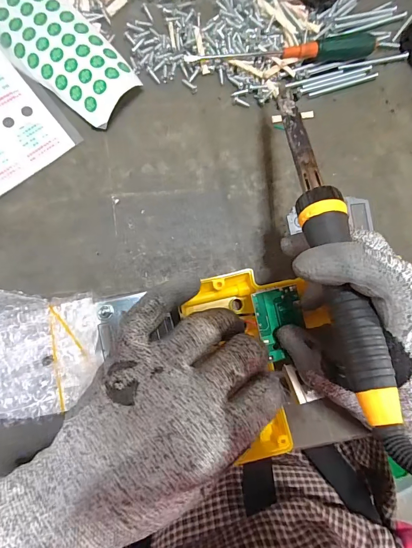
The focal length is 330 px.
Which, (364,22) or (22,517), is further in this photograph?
(364,22)

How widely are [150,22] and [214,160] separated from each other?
114 mm

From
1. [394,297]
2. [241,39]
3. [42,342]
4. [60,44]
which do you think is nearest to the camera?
[394,297]

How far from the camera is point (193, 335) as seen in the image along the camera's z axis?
156mm

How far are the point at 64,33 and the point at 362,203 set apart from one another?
0.251 m

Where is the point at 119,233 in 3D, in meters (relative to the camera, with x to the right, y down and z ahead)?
(-0.063, -0.029, 0.241)

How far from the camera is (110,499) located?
150 millimetres

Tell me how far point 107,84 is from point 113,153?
4.4cm

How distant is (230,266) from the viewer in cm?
25.0

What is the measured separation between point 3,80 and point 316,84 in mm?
233

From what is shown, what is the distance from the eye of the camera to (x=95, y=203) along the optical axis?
9.40 inches

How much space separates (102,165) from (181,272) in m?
0.097

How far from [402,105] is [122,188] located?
242 millimetres

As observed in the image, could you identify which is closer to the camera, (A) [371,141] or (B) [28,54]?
(B) [28,54]

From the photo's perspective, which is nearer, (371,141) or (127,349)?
(127,349)

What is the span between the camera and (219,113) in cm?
25.9

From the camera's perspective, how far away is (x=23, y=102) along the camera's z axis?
23.5 cm

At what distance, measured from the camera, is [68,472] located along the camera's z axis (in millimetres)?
159

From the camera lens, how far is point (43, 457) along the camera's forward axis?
170 mm

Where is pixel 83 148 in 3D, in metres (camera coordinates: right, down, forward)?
(-0.089, -0.091, 0.241)

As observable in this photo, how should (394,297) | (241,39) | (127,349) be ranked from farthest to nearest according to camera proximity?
(241,39) → (127,349) → (394,297)

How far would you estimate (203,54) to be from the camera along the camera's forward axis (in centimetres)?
25.5

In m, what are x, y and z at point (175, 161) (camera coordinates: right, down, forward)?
(-0.023, -0.085, 0.251)
